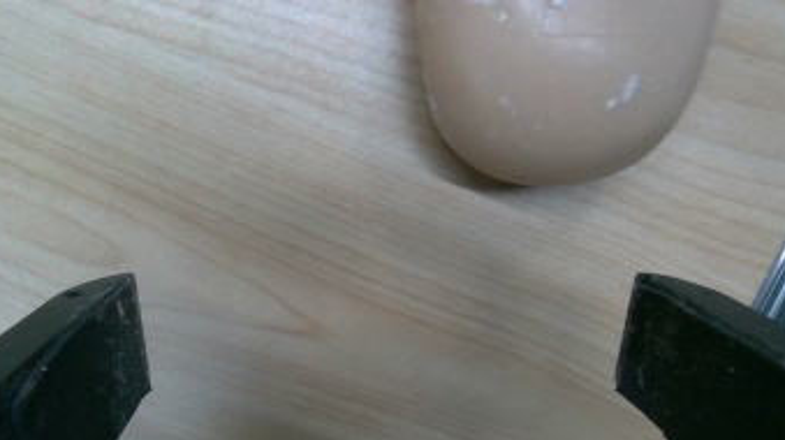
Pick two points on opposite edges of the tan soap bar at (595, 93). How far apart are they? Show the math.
Real size ≈ 4.8 cm
Endpoints: (427, 93), (691, 93)
Size in pixels = 691 − 427 = 264 px
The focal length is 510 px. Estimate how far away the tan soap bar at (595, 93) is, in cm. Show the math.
Distance from the camera = focal length × real size / size in pixels = 510 × 4.8 / 264 = 9.3 cm
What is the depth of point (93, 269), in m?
0.117
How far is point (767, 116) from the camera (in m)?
0.115
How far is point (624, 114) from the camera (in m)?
0.090
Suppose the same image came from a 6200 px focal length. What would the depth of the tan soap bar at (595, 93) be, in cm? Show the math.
Distance from the camera = focal length × real size / size in pixels = 6200 × 4.8 / 264 = 112.7 cm
